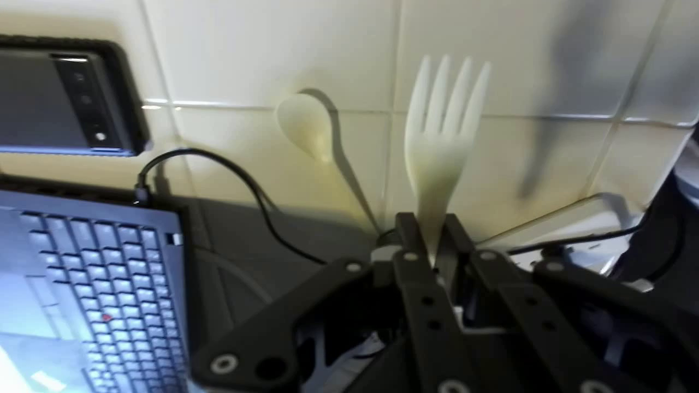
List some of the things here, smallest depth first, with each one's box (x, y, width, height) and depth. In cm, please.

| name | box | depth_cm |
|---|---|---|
| black smartphone | [0, 35, 148, 121] | 26.5 |
| white plastic spoon | [275, 93, 101, 142] | 27.5 |
| white power strip | [478, 196, 151, 79] | 30.0 |
| black cable | [134, 148, 193, 117] | 30.9 |
| laptop | [0, 183, 192, 210] | 38.4 |

